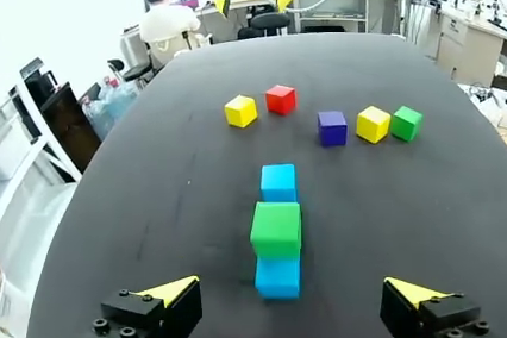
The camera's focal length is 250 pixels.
With one ping from a sonar on the camera, would it pick up the echo off the end yellow cube at <243, 107> before the one off the green cube at <276, 225>? -> no
If fog creeps into the image from the bottom edge, which of the end yellow cube at <243, 107> or the green cube at <276, 225> is swallowed first? -> the green cube
